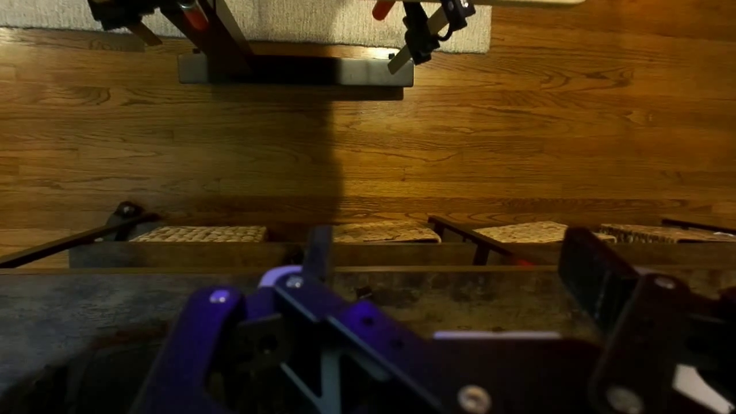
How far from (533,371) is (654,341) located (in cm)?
2.5

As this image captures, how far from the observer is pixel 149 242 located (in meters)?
0.909

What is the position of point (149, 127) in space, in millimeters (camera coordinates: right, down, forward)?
(-661, -243, 1267)

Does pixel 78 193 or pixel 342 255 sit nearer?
pixel 342 255

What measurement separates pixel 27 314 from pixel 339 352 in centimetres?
64.0

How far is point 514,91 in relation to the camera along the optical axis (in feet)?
4.648

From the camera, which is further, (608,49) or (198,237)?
(608,49)

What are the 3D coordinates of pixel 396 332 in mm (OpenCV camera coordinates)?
(6, 26, 89)

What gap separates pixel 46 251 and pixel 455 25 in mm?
785

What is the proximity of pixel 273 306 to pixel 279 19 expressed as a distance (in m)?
1.254

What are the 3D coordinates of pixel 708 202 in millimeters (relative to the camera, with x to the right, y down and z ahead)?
(1266, -21, 1579)

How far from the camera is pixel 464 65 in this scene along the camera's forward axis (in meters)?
1.380

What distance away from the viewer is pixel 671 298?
9.9 cm

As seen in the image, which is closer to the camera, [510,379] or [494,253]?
[510,379]

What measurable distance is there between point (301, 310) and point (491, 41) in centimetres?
146.1

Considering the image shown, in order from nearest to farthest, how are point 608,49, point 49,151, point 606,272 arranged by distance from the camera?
point 606,272 → point 49,151 → point 608,49

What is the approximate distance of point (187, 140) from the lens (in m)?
1.285

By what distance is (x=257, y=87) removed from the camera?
129.4cm

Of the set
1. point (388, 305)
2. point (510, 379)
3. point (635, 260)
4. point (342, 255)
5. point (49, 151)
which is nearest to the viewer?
point (510, 379)

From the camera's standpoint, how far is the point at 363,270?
1.982ft

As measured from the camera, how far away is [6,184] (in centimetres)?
123.8

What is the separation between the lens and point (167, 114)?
1.269m

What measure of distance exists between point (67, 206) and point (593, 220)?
1.730 metres
